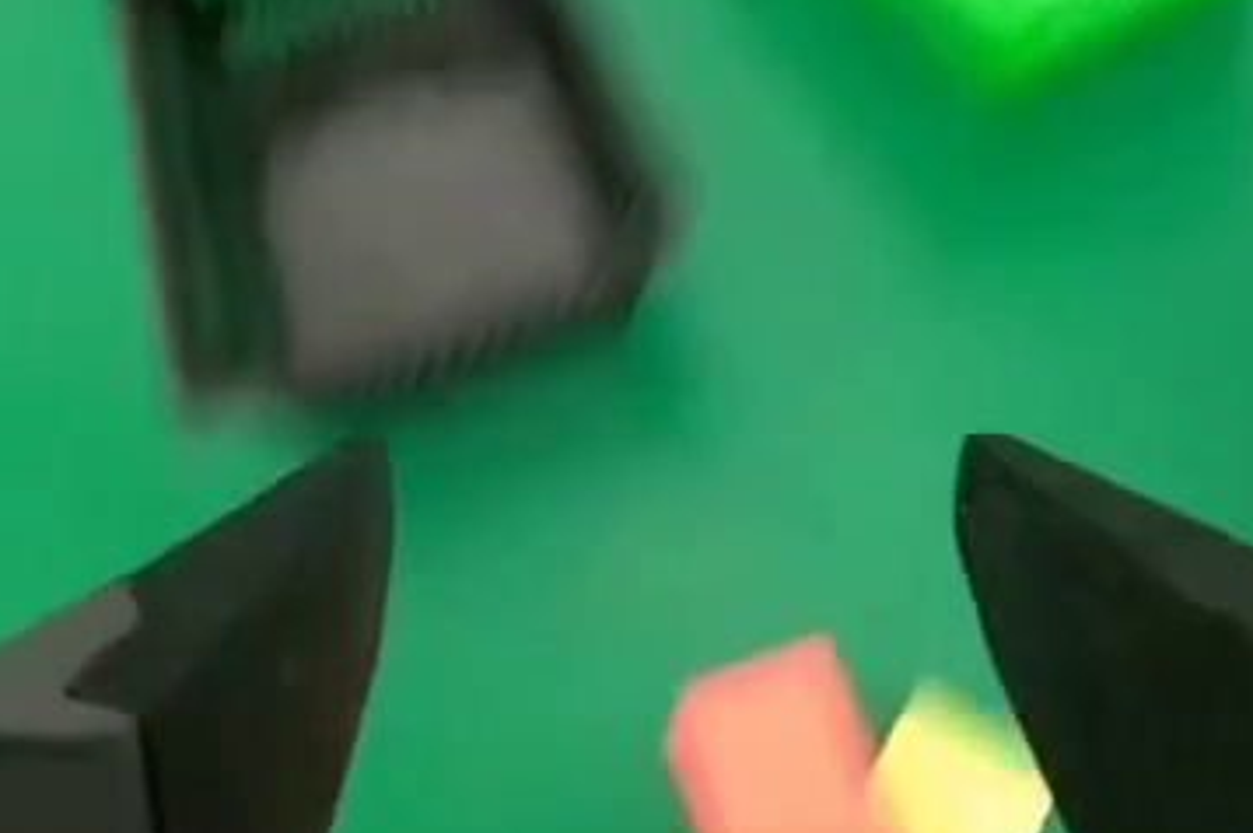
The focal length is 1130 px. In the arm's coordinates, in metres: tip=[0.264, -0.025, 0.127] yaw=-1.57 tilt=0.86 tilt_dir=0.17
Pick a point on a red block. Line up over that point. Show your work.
Red block: at (768, 761)
Where the gripper would land: (734, 665)
Gap right in the picture ≈ 0.005 m
Gap up in the picture ≈ -0.017 m
Picture right, in the arm's axes = (cos(yaw), sin(yaw)) = (cos(-1.57), sin(-1.57)) = (0.001, -1.000)
Picture up, in the arm's axes = (-sin(yaw), cos(yaw)) = (1.000, 0.001)
Move = gap right × picture right + gap up × picture up = 0.005 × (0.001, -1.000) + (-0.017) × (1.000, 0.001) = (-0.017, -0.005) m
Target = tip + move = (0.264, -0.025) + (-0.017, -0.005) = (0.247, -0.030) m
Length of the move = √((-0.017)² + (-0.005)²) = 0.018 m
Already lined up (within 0.02 m)? 0.018 < 0.02, so yes
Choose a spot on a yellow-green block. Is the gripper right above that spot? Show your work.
Yellow-green block: at (967, 796)
Where the gripper would land: (734, 665)
Gap right in the picture ≈ 0.038 m
Gap up in the picture ≈ -0.022 m
Picture right, in the arm's axes = (cos(yaw), sin(yaw)) = (cos(-1.57), sin(-1.57)) = (0.001, -1.000)
Picture up, in the arm's axes = (-sin(yaw), cos(yaw)) = (1.000, 0.001)
Move = gap right × picture right + gap up × picture up = 0.038 × (0.001, -1.000) + (-0.022) × (1.000, 0.001) = (-0.022, -0.038) m
Target = tip + move = (0.264, -0.025) + (-0.022, -0.038) = (0.242, -0.063) m
Length of the move = √((-0.022)² + (-0.038)²) = 0.044 m
Lined up (within 0.02 m)? 0.044 ≥ 0.02, so no
